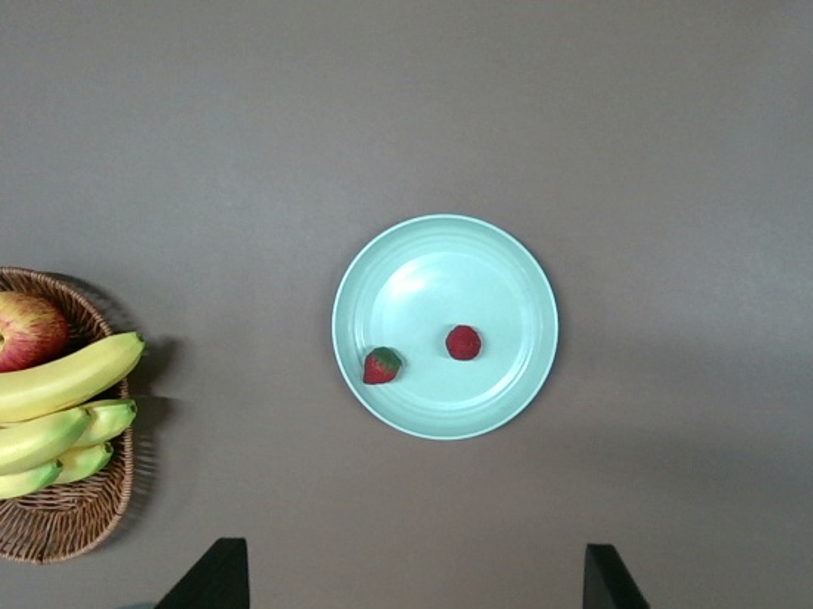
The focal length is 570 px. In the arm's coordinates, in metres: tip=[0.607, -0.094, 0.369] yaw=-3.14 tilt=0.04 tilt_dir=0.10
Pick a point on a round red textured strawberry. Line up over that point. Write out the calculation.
Round red textured strawberry: at (464, 342)
Where the gripper would land: (457, 391)
Error right in the image ~ 0.007 m
Error up in the image ~ 0.046 m
Image right, in the arm's axes = (cos(yaw), sin(yaw)) = (cos(-3.14), sin(-3.14)) = (-1.000, -0.002)
Image up, in the arm's axes = (-sin(yaw), cos(yaw)) = (0.002, -1.000)
Move = error right * image right + error up * image up = 0.007 * (-1.000, -0.002) + 0.046 * (0.002, -1.000) = (-0.007, -0.046) m
New position = tip + move = (0.607, -0.094) + (-0.007, -0.046) = (0.600, -0.140) m
Distance to move = sqrt((-0.007)**2 + (-0.046)**2) = 0.047 m
Lined up before the move (within 0.02 m)? 0.047 >= 0.02, so no
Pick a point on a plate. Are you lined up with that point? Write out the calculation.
Plate: at (440, 272)
Where the gripper would land: (457, 391)
Error right in the image ~ -0.013 m
Error up in the image ~ 0.109 m
Image right, in the arm's axes = (cos(yaw), sin(yaw)) = (cos(-3.14), sin(-3.14)) = (-1.000, -0.002)
Image up, in the arm's axes = (-sin(yaw), cos(yaw)) = (0.002, -1.000)
Move = error right * image right + error up * image up = -0.013 * (-1.000, -0.002) + 0.109 * (0.002, -1.000) = (0.013, -0.109) m
New position = tip + move = (0.607, -0.094) + (0.013, -0.109) = (0.620, -0.203) m
Distance to move = sqrt(0.013**2 + (-0.109)**2) = 0.110 m
Lined up (within 0.02 m)? 0.110 >= 0.02, so no
